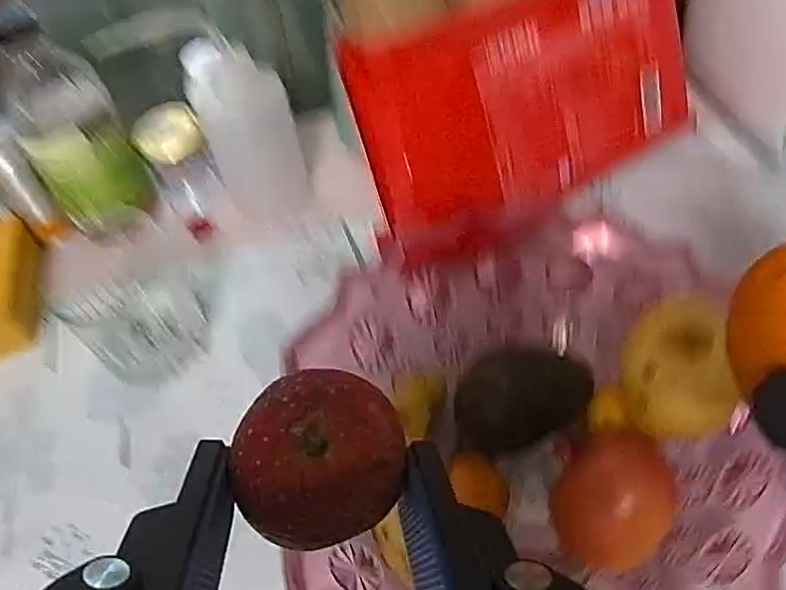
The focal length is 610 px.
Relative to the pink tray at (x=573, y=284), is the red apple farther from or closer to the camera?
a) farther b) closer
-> b)
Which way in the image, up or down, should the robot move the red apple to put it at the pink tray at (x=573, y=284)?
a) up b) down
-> a)
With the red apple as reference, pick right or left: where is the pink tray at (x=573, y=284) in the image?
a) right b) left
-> a)
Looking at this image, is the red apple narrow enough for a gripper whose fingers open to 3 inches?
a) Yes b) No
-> a)
